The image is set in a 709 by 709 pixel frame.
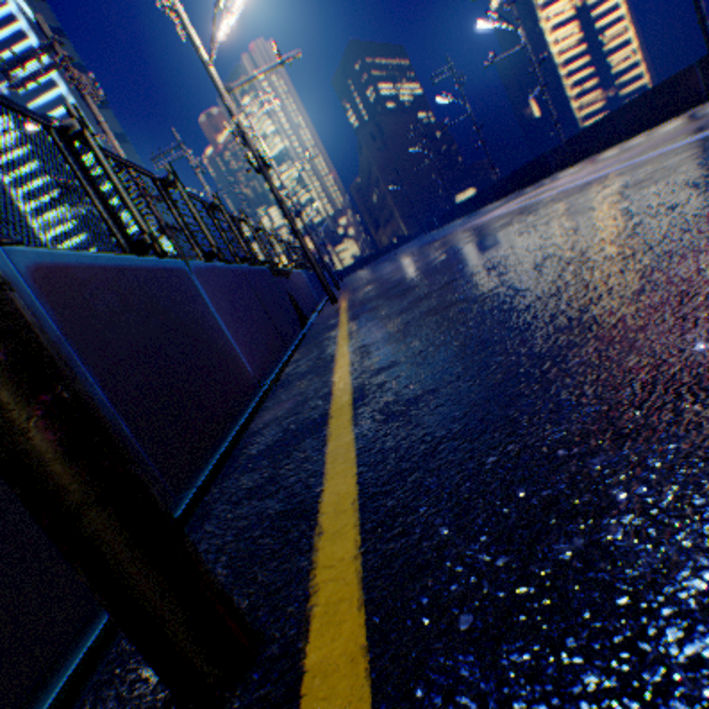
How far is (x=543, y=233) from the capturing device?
6443 mm

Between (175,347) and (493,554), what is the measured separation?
10.6 feet

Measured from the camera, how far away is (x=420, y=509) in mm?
1456

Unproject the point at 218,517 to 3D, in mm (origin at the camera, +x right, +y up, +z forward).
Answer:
(-551, -681, 2359)

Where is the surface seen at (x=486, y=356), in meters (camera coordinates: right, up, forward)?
(0.62, -0.02, 2.61)

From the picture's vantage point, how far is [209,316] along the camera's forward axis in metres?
5.19

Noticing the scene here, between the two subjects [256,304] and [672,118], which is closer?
[256,304]

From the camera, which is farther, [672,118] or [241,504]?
[672,118]

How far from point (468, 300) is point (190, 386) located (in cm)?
216

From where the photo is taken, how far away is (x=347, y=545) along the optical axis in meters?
1.48

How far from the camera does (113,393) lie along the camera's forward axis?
2.79m

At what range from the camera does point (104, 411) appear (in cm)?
262

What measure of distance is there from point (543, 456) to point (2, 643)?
146cm

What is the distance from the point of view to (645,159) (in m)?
9.16

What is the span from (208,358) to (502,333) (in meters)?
2.45

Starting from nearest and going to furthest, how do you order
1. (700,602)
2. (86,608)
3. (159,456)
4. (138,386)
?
(700,602)
(86,608)
(159,456)
(138,386)

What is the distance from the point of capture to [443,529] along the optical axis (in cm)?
129

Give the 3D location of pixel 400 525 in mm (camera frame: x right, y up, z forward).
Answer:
(122, -447, 1427)

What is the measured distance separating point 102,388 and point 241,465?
766 millimetres

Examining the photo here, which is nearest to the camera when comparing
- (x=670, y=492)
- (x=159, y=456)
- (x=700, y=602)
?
(x=700, y=602)

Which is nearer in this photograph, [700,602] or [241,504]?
[700,602]

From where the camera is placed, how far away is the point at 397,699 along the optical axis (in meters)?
0.85

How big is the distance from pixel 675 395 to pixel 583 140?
30.2 m
